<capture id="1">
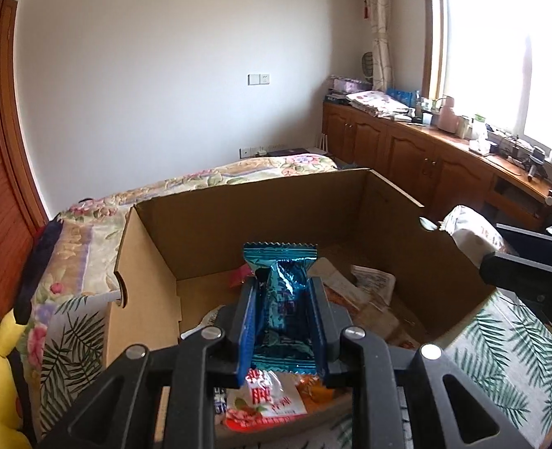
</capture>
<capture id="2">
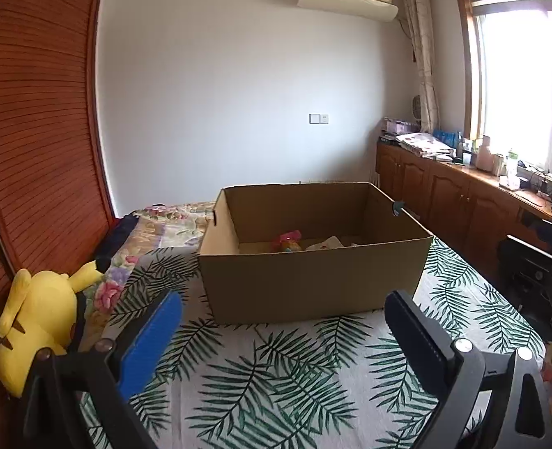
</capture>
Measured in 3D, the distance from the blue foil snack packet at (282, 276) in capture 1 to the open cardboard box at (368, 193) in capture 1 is 0.26 m.
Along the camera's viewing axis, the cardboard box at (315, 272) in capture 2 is 0.29 m out.
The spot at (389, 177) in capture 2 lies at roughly 2.08 m from the camera.
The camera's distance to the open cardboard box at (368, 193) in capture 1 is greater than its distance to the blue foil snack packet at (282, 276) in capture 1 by 0.22 m.
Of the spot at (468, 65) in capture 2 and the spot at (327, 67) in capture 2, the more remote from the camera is the spot at (327, 67) in capture 2.
